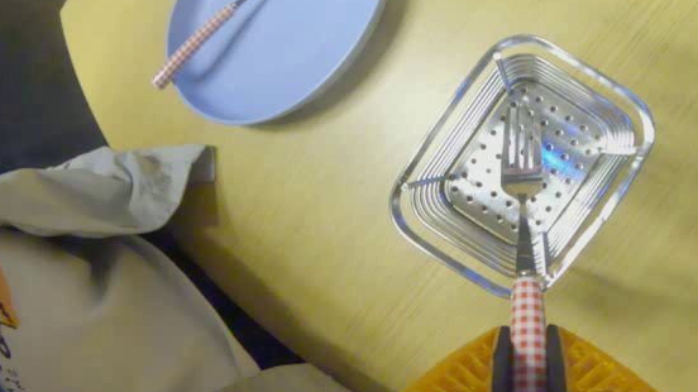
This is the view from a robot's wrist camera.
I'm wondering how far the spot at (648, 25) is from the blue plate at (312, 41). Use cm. 23.8 centimeters
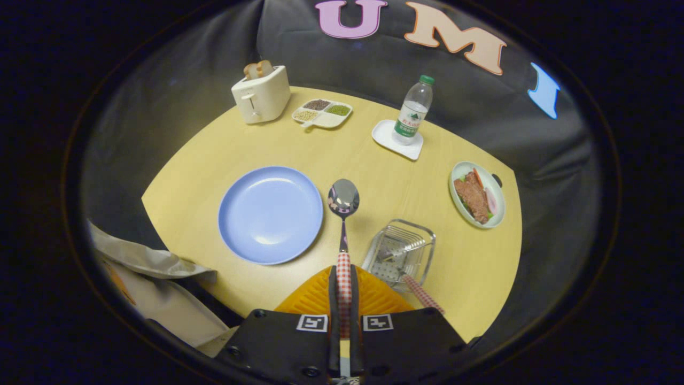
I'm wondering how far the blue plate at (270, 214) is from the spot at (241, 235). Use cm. 7.8 centimeters
